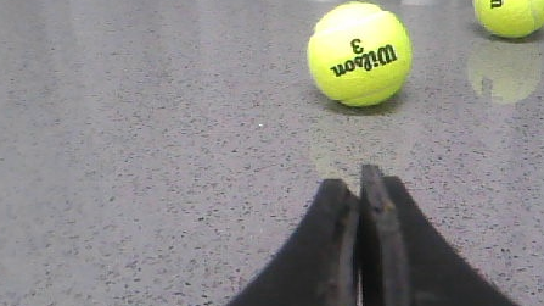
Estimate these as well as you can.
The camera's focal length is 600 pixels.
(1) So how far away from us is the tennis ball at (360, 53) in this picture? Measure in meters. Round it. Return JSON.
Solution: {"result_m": 0.36}
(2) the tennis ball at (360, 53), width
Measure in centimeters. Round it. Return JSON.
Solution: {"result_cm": 7}
